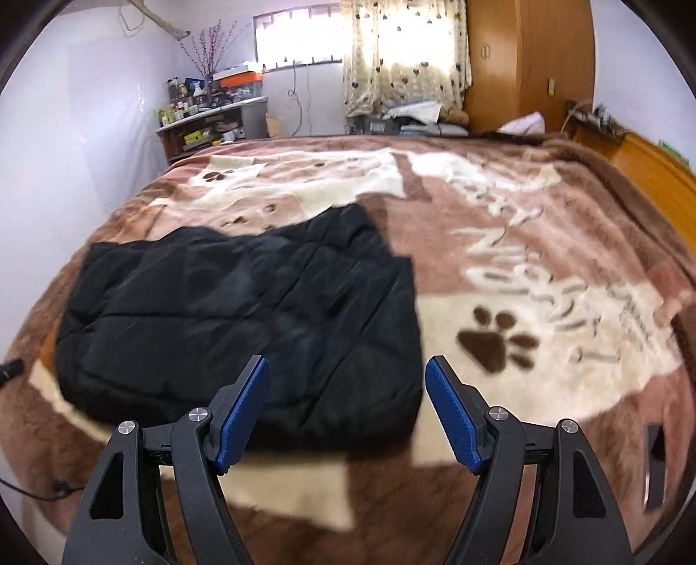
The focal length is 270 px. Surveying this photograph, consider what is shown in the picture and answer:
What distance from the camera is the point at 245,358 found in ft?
0.632

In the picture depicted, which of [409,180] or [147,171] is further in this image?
[147,171]

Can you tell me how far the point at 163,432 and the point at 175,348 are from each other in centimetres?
14.9

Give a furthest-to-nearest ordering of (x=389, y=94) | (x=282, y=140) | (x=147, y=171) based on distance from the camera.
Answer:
(x=389, y=94) > (x=147, y=171) > (x=282, y=140)

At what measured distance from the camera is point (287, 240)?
0.892 ft

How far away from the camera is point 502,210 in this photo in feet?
1.874

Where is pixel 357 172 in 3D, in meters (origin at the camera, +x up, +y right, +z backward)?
(0.338, 0.034, -0.711)

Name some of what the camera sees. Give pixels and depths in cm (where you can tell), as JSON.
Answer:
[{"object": "cluttered shelf", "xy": [204, 126], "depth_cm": 138.5}, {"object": "blanket", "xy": [543, 270], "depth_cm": 40.6}, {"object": "curtained window", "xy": [400, 57]}, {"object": "wooden wardrobe", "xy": [527, 65]}]

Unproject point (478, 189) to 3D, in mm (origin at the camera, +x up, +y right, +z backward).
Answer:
(292, 380, -659)

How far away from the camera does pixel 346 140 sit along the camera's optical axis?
3.345ft

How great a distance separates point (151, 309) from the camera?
8.04 inches

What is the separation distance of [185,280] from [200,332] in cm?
5.8

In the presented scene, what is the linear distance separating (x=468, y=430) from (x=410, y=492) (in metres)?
0.180

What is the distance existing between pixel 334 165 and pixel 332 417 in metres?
0.740

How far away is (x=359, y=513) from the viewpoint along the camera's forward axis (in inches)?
6.89

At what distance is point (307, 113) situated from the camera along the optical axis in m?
1.726

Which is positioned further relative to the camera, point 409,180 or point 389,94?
point 389,94

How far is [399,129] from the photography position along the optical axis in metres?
1.532
